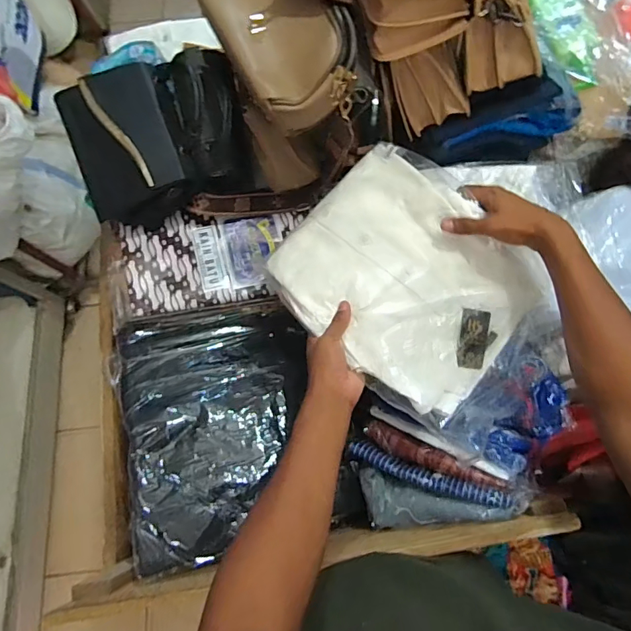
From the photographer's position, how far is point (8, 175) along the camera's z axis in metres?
1.01

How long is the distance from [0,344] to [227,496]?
45.08 inches

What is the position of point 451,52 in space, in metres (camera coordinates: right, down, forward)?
(0.184, -0.354, 0.587)

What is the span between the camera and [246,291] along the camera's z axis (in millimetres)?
721

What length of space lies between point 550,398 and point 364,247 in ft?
1.26

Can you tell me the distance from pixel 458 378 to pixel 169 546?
40.5cm

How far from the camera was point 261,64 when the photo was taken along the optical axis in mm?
526

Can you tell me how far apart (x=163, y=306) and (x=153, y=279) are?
0.142ft

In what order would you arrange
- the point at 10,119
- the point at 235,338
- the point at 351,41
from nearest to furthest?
the point at 351,41, the point at 235,338, the point at 10,119

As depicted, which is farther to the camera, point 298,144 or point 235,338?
point 235,338

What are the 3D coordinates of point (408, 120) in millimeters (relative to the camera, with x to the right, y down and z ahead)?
(133, -274, 625)

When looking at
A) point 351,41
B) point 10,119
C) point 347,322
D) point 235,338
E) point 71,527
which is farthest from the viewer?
point 71,527

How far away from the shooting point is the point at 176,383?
660 mm

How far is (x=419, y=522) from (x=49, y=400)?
1.23 metres

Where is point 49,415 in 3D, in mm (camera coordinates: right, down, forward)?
(-750, 282, 1437)

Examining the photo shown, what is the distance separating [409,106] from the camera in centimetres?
60.5

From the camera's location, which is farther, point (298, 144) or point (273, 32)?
point (298, 144)

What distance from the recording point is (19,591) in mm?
1253

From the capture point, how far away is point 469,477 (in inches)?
22.84

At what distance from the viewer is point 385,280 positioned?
59.3 centimetres

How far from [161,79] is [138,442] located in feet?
1.58

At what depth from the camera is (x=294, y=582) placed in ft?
1.32

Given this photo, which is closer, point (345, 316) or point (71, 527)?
point (345, 316)
